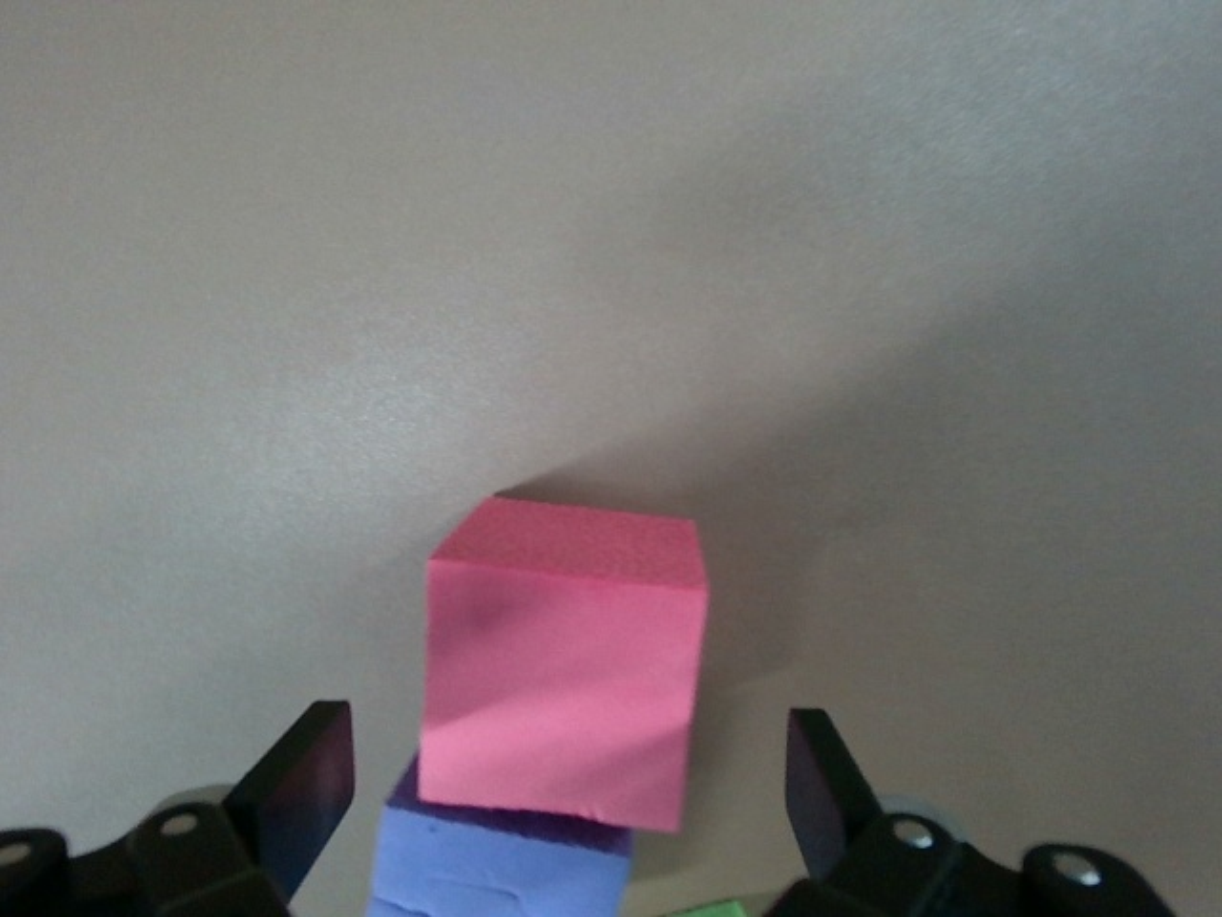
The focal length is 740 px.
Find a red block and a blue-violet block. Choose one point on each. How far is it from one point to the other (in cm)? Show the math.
Red block: pixel (566, 660), depth ~ 16.1 cm
Blue-violet block: pixel (508, 870), depth ~ 17.3 cm
Difference in the image plane ~ 5.5 cm
Depth difference = 17.3 - 16.1 = 1.2 cm
Straight-line distance = sqrt(difference in the image plane**2 + depth difference**2) = sqrt(5.5**2 + 1.2**2) = 5.6 cm
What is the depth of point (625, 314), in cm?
20.4
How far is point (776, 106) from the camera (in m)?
0.19
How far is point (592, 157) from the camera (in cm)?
19.7
